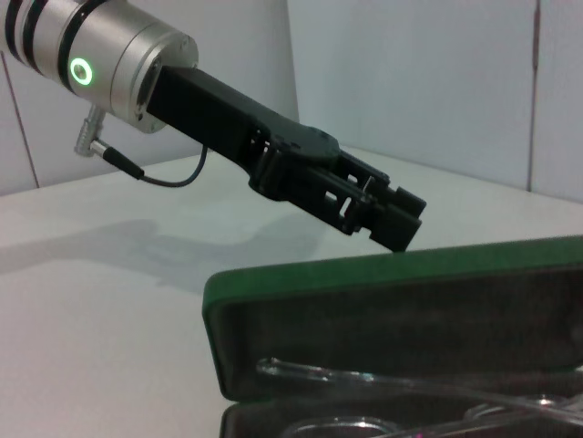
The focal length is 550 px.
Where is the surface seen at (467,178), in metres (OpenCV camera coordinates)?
(0.174, -0.043, 0.567)

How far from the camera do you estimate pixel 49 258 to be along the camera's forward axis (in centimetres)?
44.7

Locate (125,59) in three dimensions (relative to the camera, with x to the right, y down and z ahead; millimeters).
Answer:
(-85, -79, 274)

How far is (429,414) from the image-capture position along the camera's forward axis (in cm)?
24.1

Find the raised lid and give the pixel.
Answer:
[392,320]

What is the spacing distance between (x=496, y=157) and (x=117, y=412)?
1.346 feet

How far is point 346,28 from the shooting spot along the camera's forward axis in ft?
2.148

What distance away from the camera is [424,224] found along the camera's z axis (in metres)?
0.467

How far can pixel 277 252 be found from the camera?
1.419 feet

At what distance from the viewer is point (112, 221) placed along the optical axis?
52.5 centimetres

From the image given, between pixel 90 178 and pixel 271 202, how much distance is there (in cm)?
25.7

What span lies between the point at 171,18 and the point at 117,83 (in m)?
0.448

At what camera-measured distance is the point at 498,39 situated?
0.488 m

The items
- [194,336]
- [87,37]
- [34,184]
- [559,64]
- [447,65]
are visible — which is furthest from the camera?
[34,184]

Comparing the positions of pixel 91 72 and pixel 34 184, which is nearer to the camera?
pixel 91 72

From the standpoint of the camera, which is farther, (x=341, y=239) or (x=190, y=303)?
(x=341, y=239)

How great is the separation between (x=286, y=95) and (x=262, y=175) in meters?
0.560

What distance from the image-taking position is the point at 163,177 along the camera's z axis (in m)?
0.657
